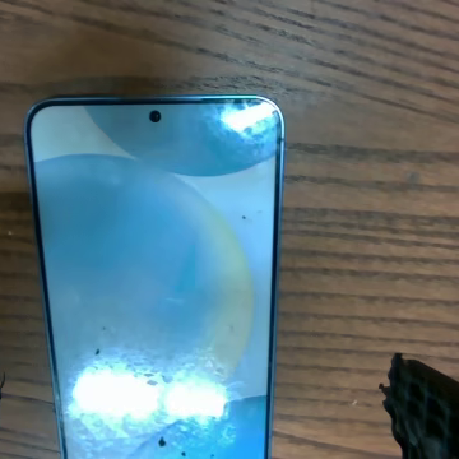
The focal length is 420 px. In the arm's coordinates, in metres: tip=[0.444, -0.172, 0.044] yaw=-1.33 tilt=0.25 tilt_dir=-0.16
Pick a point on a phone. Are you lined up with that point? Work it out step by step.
Phone: at (157, 170)
Spot straight below the gripper: (180, 304)
Gap right in the image ~ -0.007 m
Gap up in the image ~ 0.044 m
Image right, in the arm's axes = (cos(yaw), sin(yaw)) = (cos(-1.33), sin(-1.33)) = (0.238, -0.971)
Image up, in the arm's axes = (-sin(yaw), cos(yaw)) = (0.971, 0.238)
Move = gap right * image right + gap up * image up = -0.007 * (0.238, -0.971) + 0.044 * (0.971, 0.238) = (0.041, 0.017) m
Goal = tip + move = (0.444, -0.172) + (0.041, 0.017) = (0.485, -0.155) m
Distance to move = sqrt(0.041**2 + 0.017**2) = 0.044 m
Lined up (within 0.02 m)? 0.044 >= 0.02, so no
